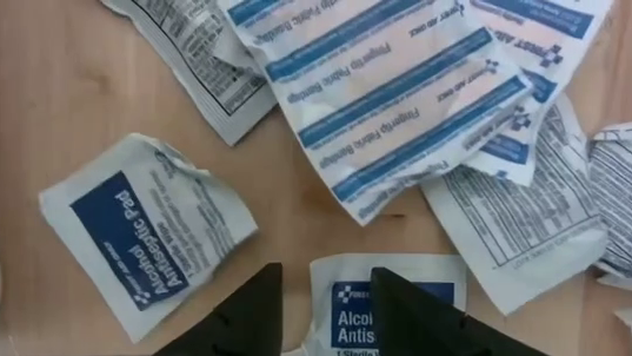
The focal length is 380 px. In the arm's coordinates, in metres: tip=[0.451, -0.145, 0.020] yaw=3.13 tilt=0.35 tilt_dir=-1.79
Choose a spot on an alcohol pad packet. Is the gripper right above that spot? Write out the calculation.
Alcohol pad packet: at (352, 336)
Where the gripper would land: (329, 282)
Gap right in the image ≈ 0.006 m
Gap up in the image ≈ -0.015 m
Image right, in the arm's axes = (cos(yaw), sin(yaw)) = (cos(3.13), sin(3.13)) = (-1.000, 0.012)
Image up, in the arm's axes = (-sin(yaw), cos(yaw)) = (-0.012, -1.000)
Move = gap right · image right + gap up · image up = 0.006 · (-1.000, 0.012) + (-0.015) · (-0.012, -1.000) = (-0.006, 0.015) m
New position = tip + move = (0.451, -0.145) + (-0.006, 0.015) = (0.445, -0.130) m
Distance to move = √((-0.006)² + 0.015²) = 0.016 m
Lined up (within 0.02 m)? 0.016 < 0.02, so yes
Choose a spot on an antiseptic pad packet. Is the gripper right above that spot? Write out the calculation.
Antiseptic pad packet: at (144, 230)
Where the gripper would land: (329, 282)
Gap right in the image ≈ -0.050 m
Gap up in the image ≈ 0.015 m
Image right, in the arm's axes = (cos(yaw), sin(yaw)) = (cos(3.13), sin(3.13)) = (-1.000, 0.012)
Image up, in the arm's axes = (-sin(yaw), cos(yaw)) = (-0.012, -1.000)
Move = gap right · image right + gap up · image up = -0.050 · (-1.000, 0.012) + 0.015 · (-0.012, -1.000) = (0.050, -0.016) m
New position = tip + move = (0.451, -0.145) + (0.050, -0.016) = (0.501, -0.161) m
Distance to move = √(0.050² + (-0.016)²) = 0.052 m
Lined up (within 0.02 m)? 0.052 ≥ 0.02, so no
